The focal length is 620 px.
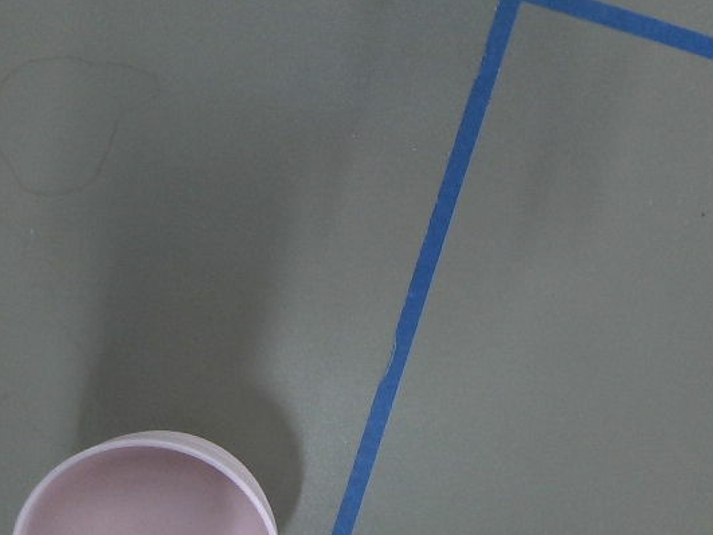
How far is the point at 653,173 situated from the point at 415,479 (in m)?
0.199

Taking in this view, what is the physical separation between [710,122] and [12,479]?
0.405 m

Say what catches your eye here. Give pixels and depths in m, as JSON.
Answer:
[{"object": "small pink bowl", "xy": [143, 527], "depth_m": 0.318}]

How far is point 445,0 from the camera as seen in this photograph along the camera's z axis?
306mm

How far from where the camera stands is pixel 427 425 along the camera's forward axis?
32.5cm

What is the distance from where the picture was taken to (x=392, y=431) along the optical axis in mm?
325

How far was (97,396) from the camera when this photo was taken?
0.320 meters

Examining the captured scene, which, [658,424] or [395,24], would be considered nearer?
[395,24]

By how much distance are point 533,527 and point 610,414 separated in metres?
0.073

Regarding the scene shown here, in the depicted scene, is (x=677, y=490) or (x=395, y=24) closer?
(x=395, y=24)

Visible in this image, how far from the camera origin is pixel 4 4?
302 millimetres

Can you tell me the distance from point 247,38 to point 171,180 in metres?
0.080

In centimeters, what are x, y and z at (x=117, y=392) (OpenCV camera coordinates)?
(-12.5, 6.5, 32.0)

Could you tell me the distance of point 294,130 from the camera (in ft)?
1.019

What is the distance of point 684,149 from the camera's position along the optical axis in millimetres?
316

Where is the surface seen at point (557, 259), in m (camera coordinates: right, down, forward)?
(0.103, -0.004, 0.319)

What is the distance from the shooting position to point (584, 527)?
331 millimetres
